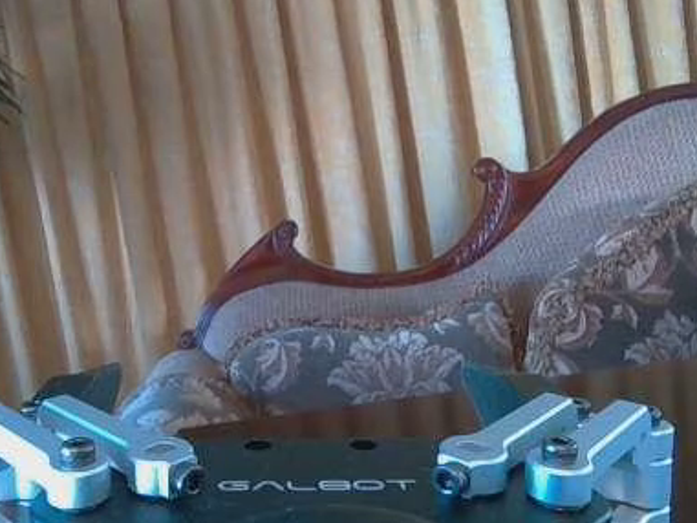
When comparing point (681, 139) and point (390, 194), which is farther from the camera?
point (390, 194)

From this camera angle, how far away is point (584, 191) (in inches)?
76.57

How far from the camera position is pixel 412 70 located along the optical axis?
2.429m

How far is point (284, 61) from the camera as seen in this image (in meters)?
2.400

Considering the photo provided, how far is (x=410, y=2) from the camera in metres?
2.391

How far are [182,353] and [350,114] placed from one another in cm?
102.3

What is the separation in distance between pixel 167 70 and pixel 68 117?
387mm

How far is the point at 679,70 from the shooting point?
2509mm

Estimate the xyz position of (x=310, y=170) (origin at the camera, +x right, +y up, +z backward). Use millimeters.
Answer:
(-134, 314, -2469)

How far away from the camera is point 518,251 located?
1966mm

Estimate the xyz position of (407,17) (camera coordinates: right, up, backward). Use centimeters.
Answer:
(19.5, 82.0, -240.0)

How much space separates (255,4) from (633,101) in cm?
121.5

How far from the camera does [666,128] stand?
1.939m

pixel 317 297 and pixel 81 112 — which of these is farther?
pixel 81 112

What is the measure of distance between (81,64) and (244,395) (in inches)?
54.07

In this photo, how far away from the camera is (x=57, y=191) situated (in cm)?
242.6

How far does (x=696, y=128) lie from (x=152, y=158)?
1638 mm

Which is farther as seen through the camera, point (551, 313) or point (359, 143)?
point (359, 143)

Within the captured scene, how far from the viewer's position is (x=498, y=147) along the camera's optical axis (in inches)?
96.18

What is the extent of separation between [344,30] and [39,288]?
4.602 ft

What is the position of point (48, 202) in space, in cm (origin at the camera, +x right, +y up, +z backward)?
(-105.8, 20.9, -242.9)
